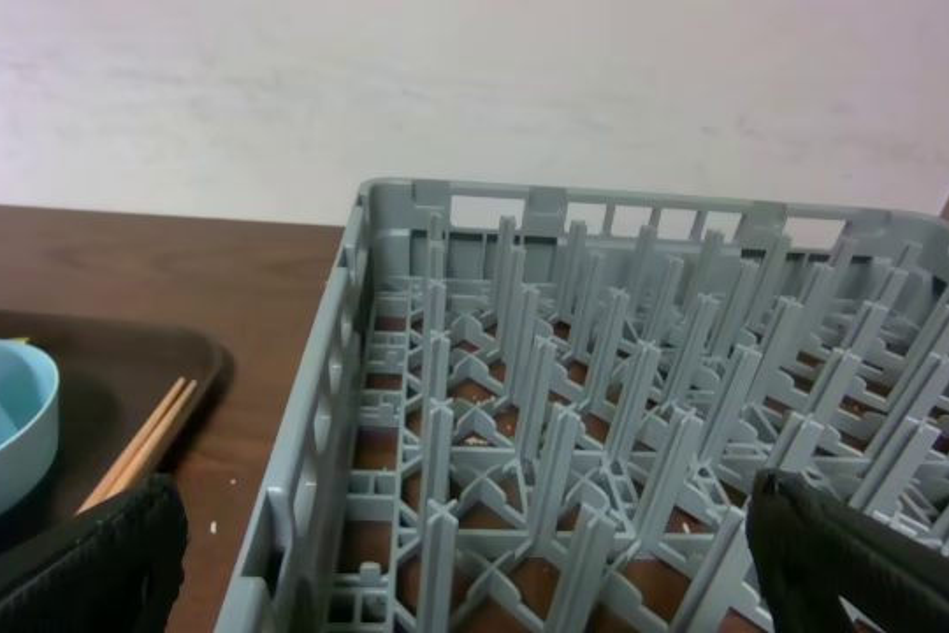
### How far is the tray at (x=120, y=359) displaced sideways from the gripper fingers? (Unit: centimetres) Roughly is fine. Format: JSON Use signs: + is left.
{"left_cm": 23}

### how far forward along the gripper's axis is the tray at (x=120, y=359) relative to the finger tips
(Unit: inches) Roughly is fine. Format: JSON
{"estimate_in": 10}

